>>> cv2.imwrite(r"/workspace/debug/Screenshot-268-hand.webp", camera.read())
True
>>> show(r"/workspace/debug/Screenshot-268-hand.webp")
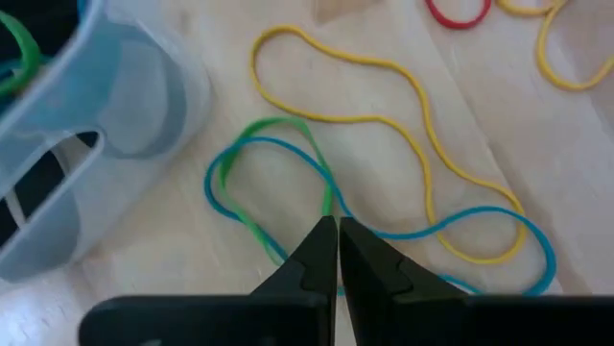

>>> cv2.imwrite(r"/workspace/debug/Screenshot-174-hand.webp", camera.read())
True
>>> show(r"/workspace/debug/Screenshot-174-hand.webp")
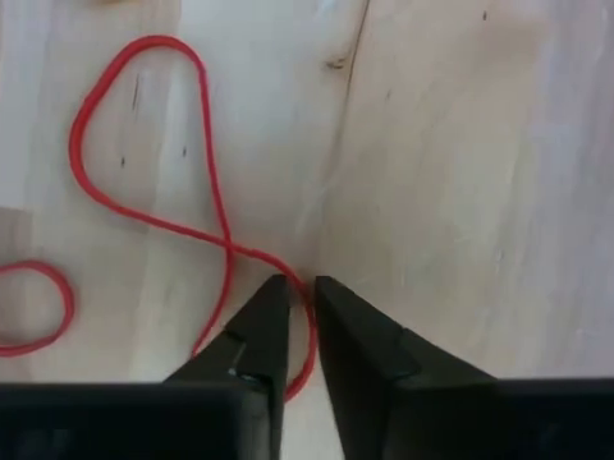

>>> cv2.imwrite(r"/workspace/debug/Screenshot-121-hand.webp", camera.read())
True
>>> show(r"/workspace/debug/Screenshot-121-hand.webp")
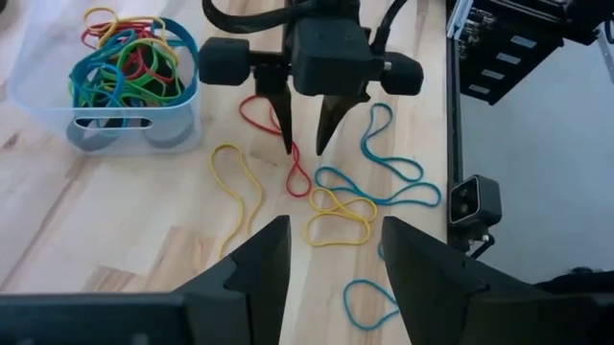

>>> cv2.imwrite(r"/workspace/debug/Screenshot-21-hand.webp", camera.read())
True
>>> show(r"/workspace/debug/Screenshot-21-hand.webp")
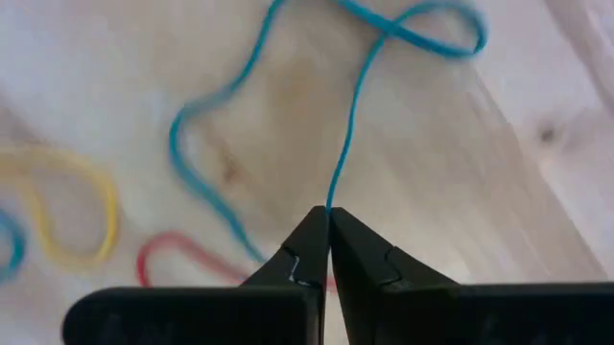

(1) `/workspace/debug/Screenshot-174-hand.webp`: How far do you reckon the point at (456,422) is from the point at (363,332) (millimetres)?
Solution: 30 mm.
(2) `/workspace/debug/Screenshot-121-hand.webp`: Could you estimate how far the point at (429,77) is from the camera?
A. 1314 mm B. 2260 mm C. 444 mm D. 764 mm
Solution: C
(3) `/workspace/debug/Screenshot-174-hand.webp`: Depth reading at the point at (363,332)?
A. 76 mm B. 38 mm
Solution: A
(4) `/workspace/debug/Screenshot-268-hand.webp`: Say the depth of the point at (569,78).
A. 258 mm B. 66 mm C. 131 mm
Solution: C
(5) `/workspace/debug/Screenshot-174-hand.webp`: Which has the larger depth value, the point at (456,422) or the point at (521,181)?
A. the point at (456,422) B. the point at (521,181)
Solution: B
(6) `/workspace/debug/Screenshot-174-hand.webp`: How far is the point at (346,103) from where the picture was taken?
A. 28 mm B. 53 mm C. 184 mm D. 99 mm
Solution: D
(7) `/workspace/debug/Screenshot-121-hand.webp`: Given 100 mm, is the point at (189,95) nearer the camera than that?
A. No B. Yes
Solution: A
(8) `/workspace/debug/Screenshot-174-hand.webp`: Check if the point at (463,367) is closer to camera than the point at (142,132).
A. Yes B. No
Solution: A
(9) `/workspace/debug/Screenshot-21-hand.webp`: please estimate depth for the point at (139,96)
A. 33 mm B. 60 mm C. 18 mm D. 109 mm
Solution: D
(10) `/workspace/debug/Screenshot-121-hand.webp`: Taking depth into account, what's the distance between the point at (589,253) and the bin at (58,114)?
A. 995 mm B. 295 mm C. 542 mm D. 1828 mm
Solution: D
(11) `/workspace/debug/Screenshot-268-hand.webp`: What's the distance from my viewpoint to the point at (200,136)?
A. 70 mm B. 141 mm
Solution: B
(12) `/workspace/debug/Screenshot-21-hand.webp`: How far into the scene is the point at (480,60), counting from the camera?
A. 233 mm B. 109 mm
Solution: B
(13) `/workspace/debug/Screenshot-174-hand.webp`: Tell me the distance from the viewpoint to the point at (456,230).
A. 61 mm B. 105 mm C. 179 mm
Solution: B
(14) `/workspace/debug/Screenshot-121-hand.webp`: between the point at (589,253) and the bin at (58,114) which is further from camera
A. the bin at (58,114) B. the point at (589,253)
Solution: B
